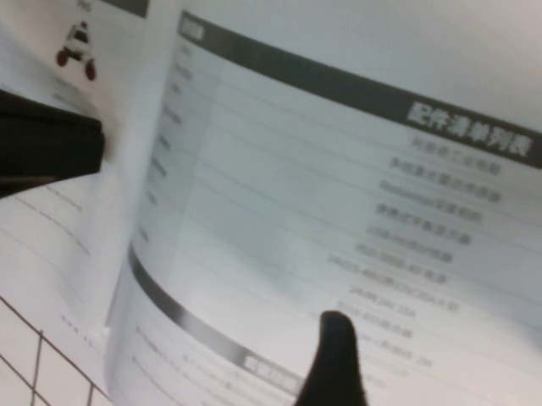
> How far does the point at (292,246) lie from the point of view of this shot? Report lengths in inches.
5.8 in.
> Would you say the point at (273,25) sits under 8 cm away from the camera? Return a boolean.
False
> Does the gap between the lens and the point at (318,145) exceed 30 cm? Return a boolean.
False
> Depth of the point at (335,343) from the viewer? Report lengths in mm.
99 mm.
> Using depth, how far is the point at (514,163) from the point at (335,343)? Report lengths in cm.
5.3 cm.
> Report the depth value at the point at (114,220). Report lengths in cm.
23.3 cm.
